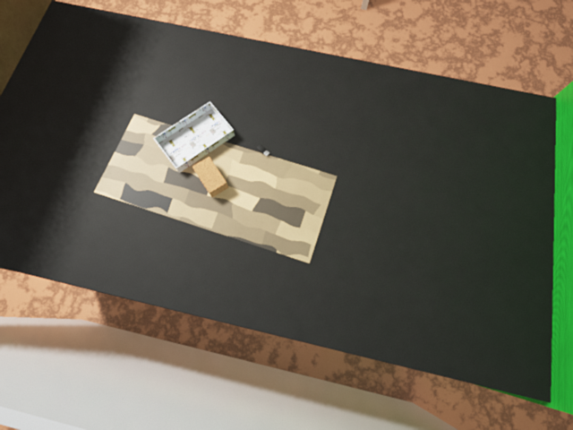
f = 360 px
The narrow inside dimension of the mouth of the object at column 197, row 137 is 10.7 centimeters.
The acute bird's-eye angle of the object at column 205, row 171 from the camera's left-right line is 56°.
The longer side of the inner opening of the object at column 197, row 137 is 17.9 centimeters.
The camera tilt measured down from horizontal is 73°.
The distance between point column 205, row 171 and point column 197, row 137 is 12.8 centimeters.
